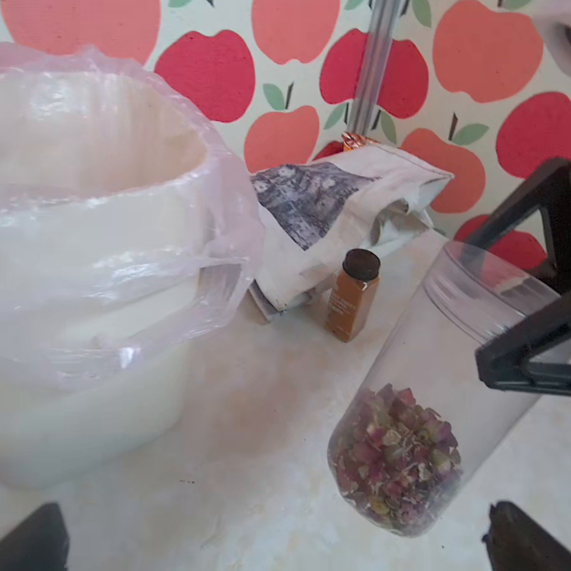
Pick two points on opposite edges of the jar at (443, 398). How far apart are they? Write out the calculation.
True size: about 12.9 cm
Endpoints: (371, 521), (520, 270)
Apparent size = sqrt((520 - 371)^2 + (521 - 270)^2) = 292 px
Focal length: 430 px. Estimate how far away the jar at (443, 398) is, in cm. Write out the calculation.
Depth = focal length * true size / apparent size = 430 * 12.9 / 292 = 19.0 cm
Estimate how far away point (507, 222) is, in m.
0.20
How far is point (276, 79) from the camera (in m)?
0.75
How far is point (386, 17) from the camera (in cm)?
79.7
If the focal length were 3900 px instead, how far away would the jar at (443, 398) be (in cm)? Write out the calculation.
Depth = focal length * true size / apparent size = 3900 * 12.9 / 292 = 172.3 cm
